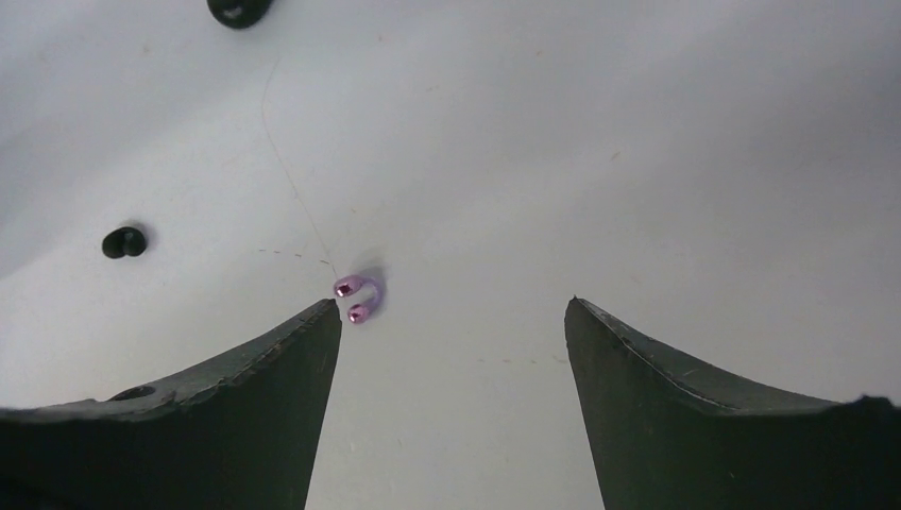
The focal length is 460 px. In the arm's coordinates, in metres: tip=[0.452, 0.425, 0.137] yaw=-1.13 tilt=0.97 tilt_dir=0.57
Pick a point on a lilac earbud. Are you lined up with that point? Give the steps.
Lilac earbud: pixel (349, 286)
Going straight down, the gripper lands at: (492, 299)
Error right in the picture ≈ -0.089 m
Error up in the picture ≈ 0.008 m
Picture right, in the arm's axes = (cos(yaw), sin(yaw)) = (cos(-1.13), sin(-1.13)) = (0.427, -0.904)
Picture up, in the arm's axes = (-sin(yaw), cos(yaw)) = (0.904, 0.427)
Move = error right × picture right + error up × picture up = -0.089 × (0.427, -0.904) + 0.008 × (0.904, 0.427) = (-0.031, 0.084) m
New position = tip + move = (0.452, 0.425) + (-0.031, 0.084) = (0.421, 0.509) m
Length of the move = √((-0.031)² + 0.084²) = 0.090 m
Lined up (within 0.02 m)? 0.090 ≥ 0.02, so no
